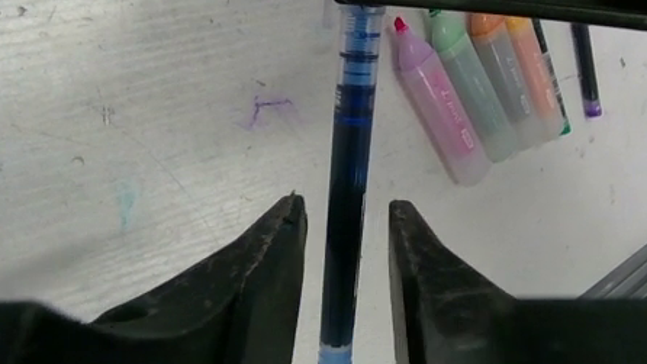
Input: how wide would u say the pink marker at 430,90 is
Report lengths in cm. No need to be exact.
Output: Around 2 cm
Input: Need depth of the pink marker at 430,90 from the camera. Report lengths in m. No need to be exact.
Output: Around 0.30 m
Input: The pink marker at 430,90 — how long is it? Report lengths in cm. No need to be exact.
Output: Around 10 cm
